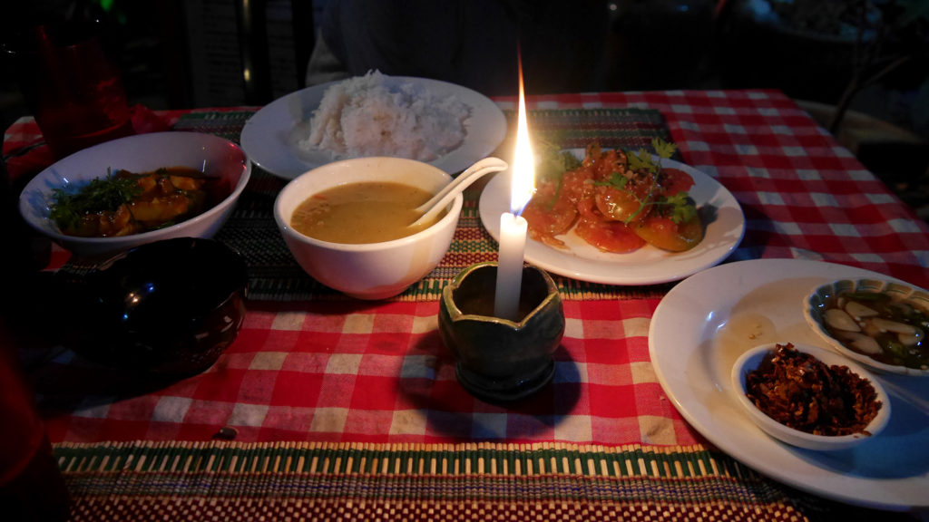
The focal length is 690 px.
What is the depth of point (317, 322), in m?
0.497
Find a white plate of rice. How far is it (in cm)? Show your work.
Position in the image: (375, 125)
Endpoints: (242, 131), (504, 118)
Size in pixels = √((504 - 242)² + (131 - 118)²) = 262 px
Physical size ≈ 25.1 cm
Distance from the camera = focal length × physical size / size in pixels = 690 × 25.1 / 262 = 66.1 cm
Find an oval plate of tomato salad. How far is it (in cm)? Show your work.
Position in the image: (629, 247)
Endpoints: (484, 227), (744, 227)
Size in pixels = 744 - 484 = 260 px
Physical size ≈ 20.9 cm
Distance from the camera = focal length × physical size / size in pixels = 690 × 20.9 / 260 = 55.5 cm
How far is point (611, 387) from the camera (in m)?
0.450
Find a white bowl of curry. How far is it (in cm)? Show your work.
Position in the image: (137, 191)
Endpoints: (22, 214), (249, 169)
Size in pixels = √((249 - 22)² + (214 - 169)²) = 231 px
Physical size ≈ 18.0 cm
Distance from the camera = focal length × physical size / size in pixels = 690 × 18.0 / 231 = 53.8 cm
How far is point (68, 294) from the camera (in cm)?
44.5
